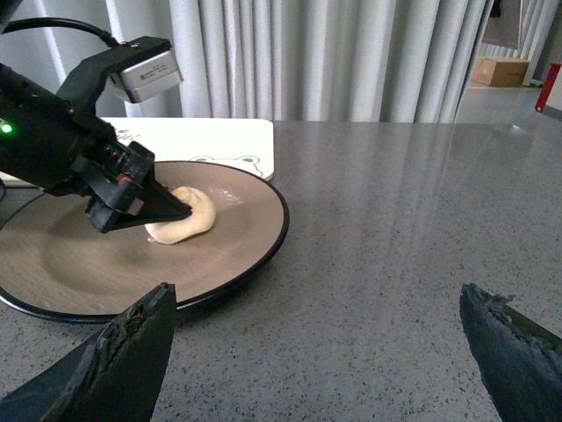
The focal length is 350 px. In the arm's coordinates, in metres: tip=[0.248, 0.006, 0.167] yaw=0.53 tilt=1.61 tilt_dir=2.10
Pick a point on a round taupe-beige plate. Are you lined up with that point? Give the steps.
Round taupe-beige plate: at (65, 272)
Where the gripper would land if lowered vertically: below the image
Gap right in the image ≈ -0.169 m
Gap up in the image ≈ 0.129 m
Image right, in the arm's axes = (cos(yaw), sin(yaw)) = (cos(0.53), sin(0.53)) = (0.863, 0.506)
Image up, in the arm's axes = (-sin(yaw), cos(yaw)) = (-0.506, 0.863)
Move = gap right × image right + gap up × image up = -0.169 × (0.863, 0.506) + 0.129 × (-0.506, 0.863) = (-0.211, 0.026) m
Target = tip + move = (0.248, 0.006) + (-0.211, 0.026) = (0.037, 0.032) m
Length of the move = √((-0.211)² + 0.026²) = 0.213 m
Lined up (within 0.02 m)? 0.213 ≥ 0.02, so no
